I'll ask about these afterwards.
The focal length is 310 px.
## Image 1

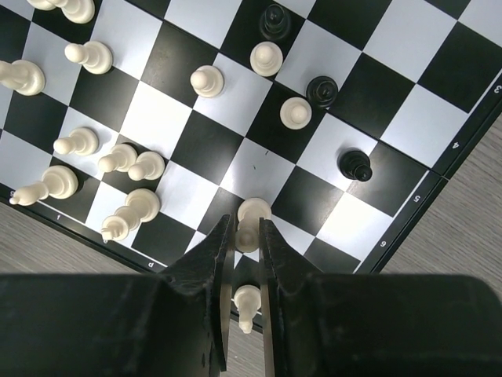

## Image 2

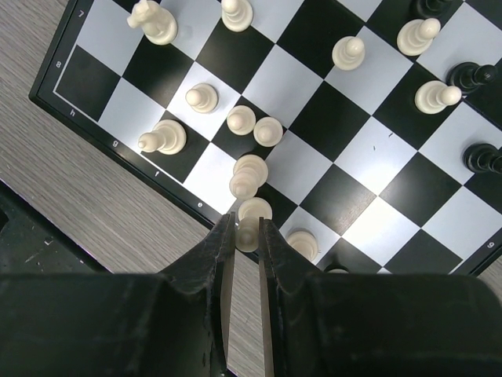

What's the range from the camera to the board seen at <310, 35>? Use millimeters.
~155 millimetres
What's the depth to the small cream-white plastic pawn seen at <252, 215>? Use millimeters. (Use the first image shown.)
~160 millimetres
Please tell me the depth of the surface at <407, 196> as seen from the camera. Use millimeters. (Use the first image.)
~167 millimetres
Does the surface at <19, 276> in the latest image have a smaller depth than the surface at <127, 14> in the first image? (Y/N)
Y
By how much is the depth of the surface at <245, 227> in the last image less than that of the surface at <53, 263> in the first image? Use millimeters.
70 millimetres
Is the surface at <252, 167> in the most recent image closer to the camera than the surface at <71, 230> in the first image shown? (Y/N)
Y
